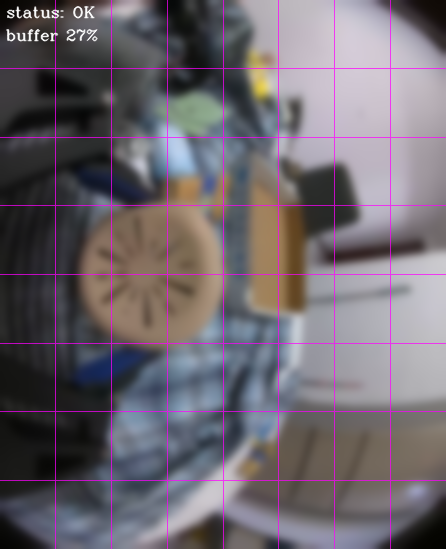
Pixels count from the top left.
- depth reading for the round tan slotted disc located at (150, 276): 0.097 m
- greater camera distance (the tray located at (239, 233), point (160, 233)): the tray located at (239, 233)
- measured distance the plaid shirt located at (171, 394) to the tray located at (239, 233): 0.206 m
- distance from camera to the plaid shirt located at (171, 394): 0.188 m
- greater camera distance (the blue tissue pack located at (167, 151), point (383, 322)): point (383, 322)
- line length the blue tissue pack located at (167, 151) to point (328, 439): 1.084 m
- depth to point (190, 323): 0.096 m
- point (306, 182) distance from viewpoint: 1.058 m
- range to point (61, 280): 0.104 m
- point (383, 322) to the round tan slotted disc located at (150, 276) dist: 1.412 m
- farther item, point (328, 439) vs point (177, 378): point (328, 439)
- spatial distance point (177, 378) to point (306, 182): 1.207 m
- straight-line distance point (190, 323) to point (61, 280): 0.086 m
